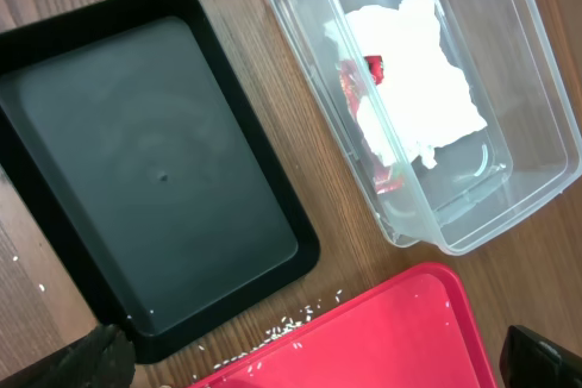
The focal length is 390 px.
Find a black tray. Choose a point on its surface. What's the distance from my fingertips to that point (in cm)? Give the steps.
Where the fingertips would meet: at (313, 346), depth ~ 9.5 cm
Black tray: at (100, 94), depth ~ 32.8 cm
Forward = object depth - fingertip depth = 32.8 - 9.5 = 23.3 cm
Right of the fingertips ~ -18.4 cm
Down from the fingertips ~ -13.2 cm
Total distance = sqrt(forward**2 + right**2 + down**2) = sqrt(23.3**2 + (-18.4)**2 + (-13.2)**2) = 32.5 cm
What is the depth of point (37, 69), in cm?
31.3
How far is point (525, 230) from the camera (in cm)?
48.1
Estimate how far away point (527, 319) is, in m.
0.484
